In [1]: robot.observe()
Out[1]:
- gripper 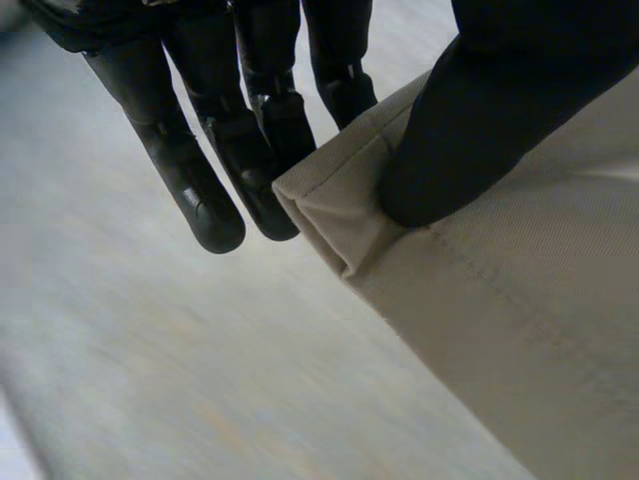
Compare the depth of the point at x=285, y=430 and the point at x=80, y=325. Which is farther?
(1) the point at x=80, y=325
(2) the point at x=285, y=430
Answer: (1)
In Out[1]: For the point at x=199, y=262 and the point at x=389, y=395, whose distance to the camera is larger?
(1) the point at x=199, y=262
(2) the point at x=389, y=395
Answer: (1)
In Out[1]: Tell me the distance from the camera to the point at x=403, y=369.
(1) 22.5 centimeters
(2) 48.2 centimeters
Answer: (2)
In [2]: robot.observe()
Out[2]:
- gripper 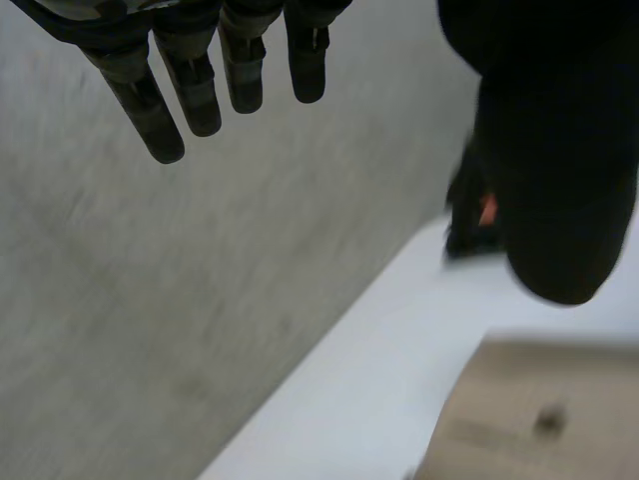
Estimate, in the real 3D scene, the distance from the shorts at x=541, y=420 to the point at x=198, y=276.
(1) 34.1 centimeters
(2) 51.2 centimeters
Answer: (2)
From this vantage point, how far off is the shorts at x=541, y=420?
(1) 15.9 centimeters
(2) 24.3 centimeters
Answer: (2)
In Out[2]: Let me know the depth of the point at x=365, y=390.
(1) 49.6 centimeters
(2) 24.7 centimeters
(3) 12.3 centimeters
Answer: (1)
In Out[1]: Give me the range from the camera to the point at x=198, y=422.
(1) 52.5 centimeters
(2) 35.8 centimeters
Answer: (1)
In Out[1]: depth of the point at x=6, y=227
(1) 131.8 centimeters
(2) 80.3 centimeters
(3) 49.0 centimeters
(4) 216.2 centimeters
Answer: (2)
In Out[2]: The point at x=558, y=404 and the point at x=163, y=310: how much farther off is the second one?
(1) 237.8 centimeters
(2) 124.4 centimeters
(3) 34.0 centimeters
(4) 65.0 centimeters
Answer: (3)
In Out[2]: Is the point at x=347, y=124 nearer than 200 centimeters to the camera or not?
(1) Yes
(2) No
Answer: (1)
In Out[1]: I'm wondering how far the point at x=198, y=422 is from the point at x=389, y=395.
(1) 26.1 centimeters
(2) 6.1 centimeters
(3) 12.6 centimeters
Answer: (1)
